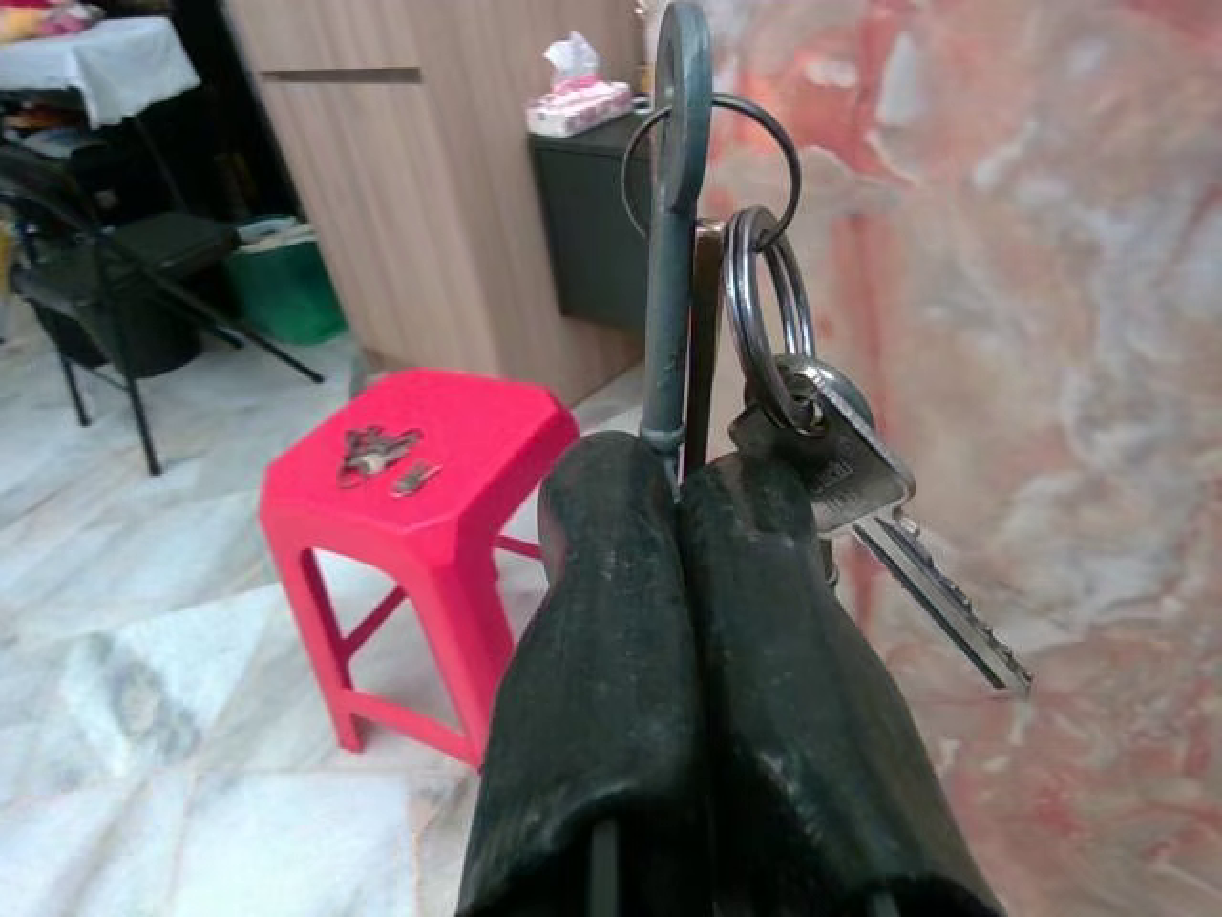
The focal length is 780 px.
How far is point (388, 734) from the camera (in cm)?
106.6
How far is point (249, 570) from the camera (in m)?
1.38
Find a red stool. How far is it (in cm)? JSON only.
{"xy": [493, 434], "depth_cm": 83.6}
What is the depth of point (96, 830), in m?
1.01
